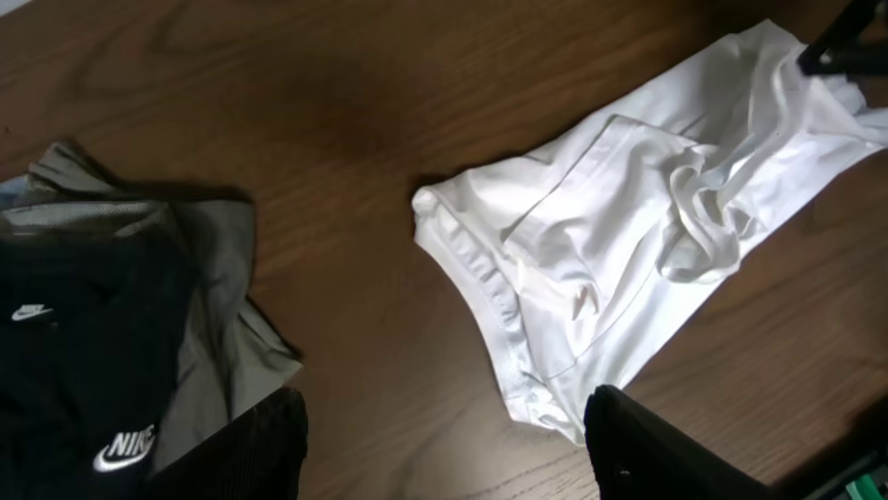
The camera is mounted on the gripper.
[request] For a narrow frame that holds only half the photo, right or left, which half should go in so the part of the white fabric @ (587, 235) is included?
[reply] Right.
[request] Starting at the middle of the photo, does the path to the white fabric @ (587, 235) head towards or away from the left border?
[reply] Away from.
